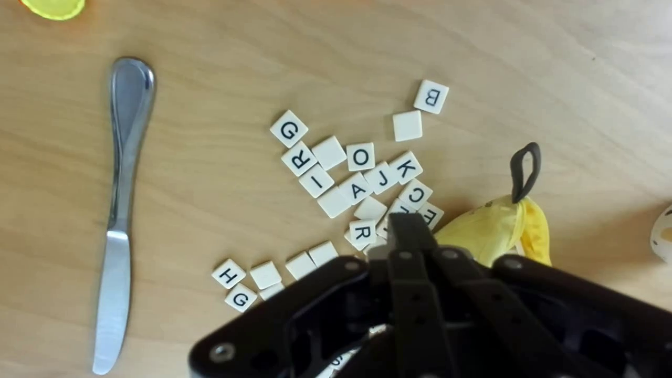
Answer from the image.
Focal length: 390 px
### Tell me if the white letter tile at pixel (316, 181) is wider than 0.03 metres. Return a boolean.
false

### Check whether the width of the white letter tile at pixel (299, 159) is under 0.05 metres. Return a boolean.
true

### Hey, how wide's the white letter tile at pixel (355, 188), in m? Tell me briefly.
0.020 metres, roughly.

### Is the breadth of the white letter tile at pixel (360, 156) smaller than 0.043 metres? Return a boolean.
true

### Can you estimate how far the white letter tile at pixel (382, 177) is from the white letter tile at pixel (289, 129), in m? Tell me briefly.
Looks like 0.073 metres.

